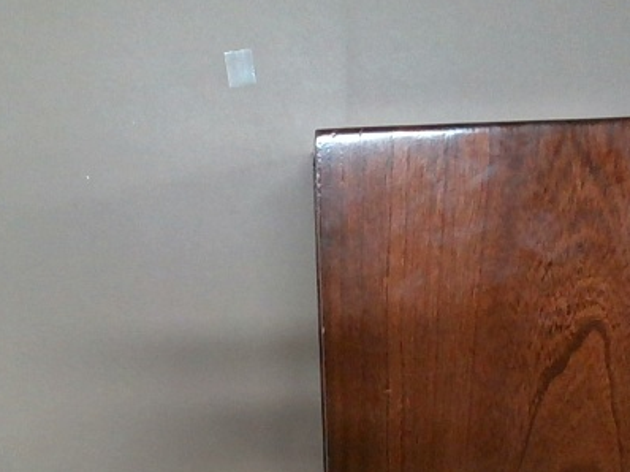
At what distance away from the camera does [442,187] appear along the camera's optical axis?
0.347 metres

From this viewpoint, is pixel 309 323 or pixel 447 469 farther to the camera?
pixel 309 323

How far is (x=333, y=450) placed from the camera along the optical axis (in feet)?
1.165

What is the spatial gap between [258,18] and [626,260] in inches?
13.93

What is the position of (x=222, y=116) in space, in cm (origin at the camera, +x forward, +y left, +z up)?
(54.6, 8.1, 10.3)

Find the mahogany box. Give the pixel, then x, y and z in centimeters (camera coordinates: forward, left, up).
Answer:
(538, 388), at (35.7, -13.1, -9.0)

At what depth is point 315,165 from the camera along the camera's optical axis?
13.59 inches

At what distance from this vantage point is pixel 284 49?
54.4 centimetres

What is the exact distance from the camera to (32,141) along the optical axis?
1.781ft

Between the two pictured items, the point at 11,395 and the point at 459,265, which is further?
the point at 11,395

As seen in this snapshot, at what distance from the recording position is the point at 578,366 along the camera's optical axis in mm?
357

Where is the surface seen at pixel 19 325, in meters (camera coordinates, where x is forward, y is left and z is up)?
(0.553, 0.275, -0.083)

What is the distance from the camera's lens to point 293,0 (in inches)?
21.31

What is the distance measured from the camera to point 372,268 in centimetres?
34.8

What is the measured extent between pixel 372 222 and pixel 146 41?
12.09 inches

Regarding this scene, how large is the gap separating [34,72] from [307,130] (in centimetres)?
24.4

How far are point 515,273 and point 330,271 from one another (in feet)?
0.345

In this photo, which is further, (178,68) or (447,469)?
(178,68)
